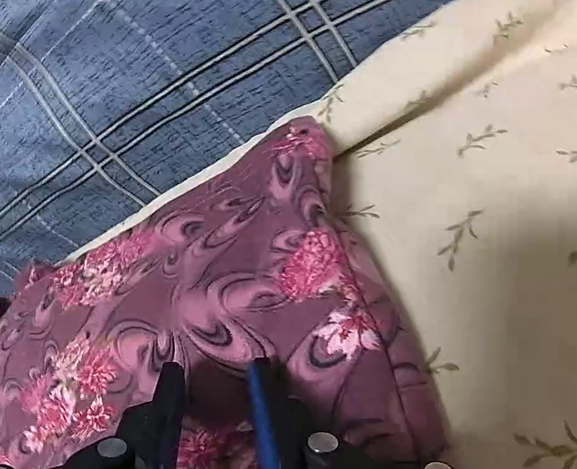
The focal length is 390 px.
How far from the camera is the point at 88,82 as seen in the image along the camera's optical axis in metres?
0.197

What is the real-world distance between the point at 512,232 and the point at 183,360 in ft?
0.394

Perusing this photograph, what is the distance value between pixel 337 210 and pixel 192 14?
132 millimetres

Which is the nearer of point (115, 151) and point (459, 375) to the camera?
point (459, 375)

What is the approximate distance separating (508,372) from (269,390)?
0.069 m

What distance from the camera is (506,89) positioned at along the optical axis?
163mm

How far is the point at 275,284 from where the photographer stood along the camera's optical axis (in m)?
0.124

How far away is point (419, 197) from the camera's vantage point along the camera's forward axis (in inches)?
5.97

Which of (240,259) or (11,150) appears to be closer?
(240,259)

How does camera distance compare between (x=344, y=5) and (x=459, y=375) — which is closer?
(x=459, y=375)

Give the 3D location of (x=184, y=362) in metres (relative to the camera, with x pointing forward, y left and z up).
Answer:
(0.118, 0.033, -0.042)

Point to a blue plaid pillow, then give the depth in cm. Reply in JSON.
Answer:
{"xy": [82, 32], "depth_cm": 18.1}

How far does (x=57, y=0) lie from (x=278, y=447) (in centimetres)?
24.9

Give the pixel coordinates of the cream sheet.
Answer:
[552, 220]

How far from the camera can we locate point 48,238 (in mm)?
247

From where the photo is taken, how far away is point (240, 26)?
18.8cm

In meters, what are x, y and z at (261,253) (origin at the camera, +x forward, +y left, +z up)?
(0.135, 0.009, -0.007)

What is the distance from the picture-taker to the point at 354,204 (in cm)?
17.0

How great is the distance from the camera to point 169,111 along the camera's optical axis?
0.212 meters
